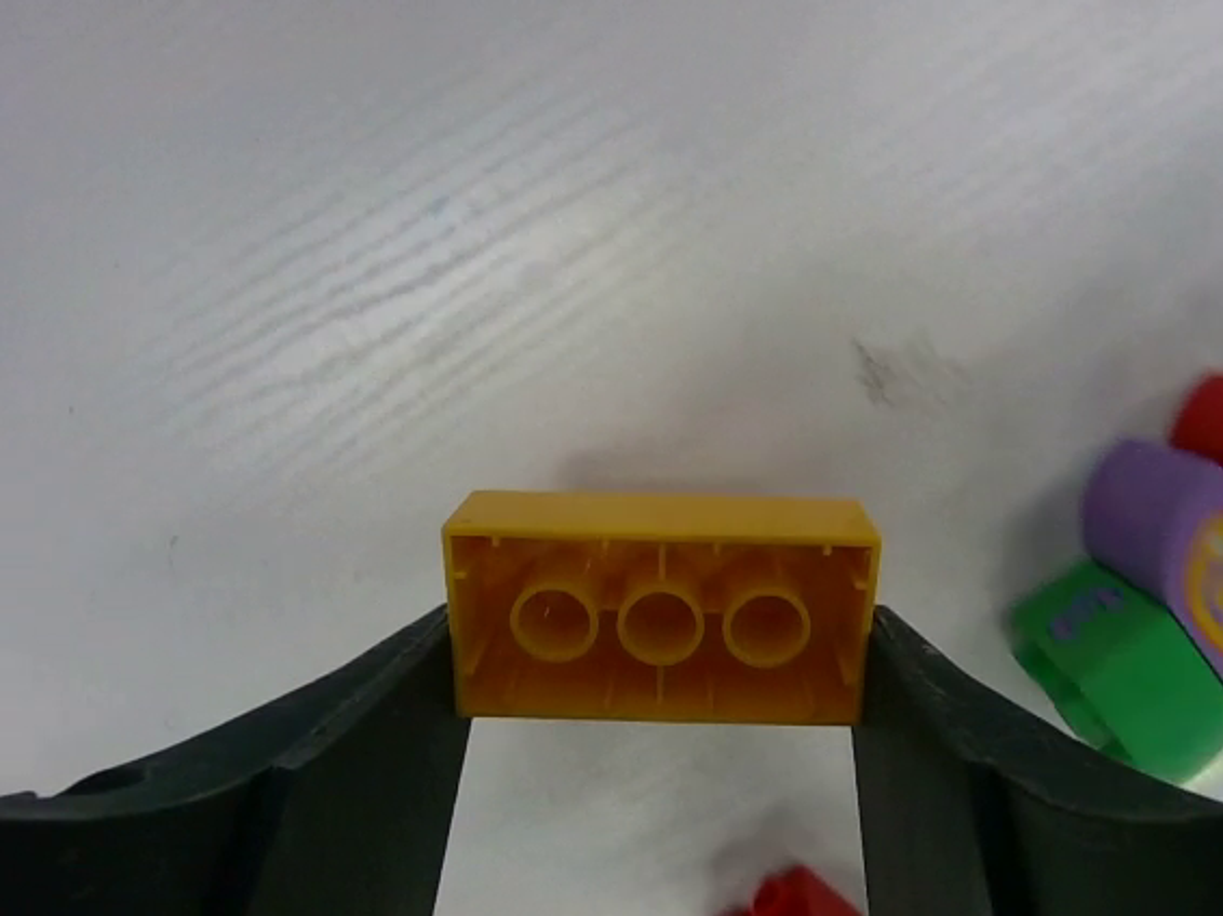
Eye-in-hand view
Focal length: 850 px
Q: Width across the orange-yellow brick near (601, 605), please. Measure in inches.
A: 1.3 in
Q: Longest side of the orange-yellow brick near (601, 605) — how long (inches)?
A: 2.4 in
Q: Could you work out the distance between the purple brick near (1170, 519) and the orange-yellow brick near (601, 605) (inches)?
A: 3.7 in
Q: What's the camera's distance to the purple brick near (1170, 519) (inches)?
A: 5.4 in
